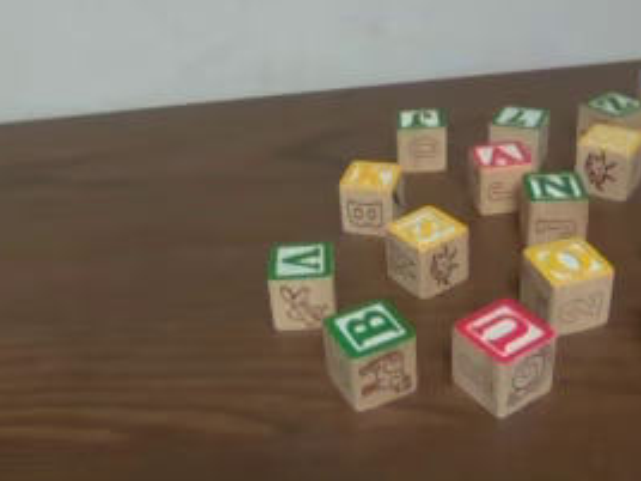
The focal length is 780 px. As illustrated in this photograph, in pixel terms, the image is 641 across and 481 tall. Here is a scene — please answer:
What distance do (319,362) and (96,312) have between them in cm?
12.5

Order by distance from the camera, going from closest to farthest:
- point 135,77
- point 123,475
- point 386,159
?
point 123,475 → point 386,159 → point 135,77

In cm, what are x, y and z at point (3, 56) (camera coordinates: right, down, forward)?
(-25.3, -14.7, 59.8)

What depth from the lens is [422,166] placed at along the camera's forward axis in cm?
48.8

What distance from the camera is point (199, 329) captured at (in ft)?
1.25

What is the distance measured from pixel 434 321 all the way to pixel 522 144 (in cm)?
13.0

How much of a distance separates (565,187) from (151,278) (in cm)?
22.2

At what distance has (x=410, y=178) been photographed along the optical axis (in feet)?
1.59

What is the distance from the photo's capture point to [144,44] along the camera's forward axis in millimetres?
595

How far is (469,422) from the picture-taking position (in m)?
0.32

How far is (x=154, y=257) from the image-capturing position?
17.25 inches

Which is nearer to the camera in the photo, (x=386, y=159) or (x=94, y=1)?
(x=386, y=159)

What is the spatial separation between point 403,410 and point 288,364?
0.06 meters

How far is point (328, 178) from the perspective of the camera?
495mm

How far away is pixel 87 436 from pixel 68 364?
0.166 ft

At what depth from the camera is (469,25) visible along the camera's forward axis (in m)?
0.59

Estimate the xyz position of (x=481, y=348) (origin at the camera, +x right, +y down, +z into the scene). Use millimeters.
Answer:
(63, 42, 311)

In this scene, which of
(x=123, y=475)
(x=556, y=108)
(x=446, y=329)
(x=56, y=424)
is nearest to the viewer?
(x=123, y=475)

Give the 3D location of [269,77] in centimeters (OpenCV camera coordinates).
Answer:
(-4.2, -12.9, 61.3)

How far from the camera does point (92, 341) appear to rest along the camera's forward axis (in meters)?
0.38

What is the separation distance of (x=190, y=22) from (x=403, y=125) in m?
0.21

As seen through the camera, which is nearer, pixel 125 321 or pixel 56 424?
pixel 56 424
